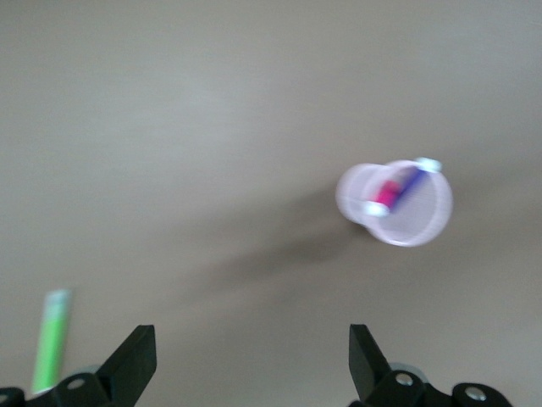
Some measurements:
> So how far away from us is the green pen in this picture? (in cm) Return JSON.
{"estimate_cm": 41.3}
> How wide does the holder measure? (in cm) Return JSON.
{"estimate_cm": 8.9}
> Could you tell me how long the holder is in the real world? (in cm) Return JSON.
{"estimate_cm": 15.9}
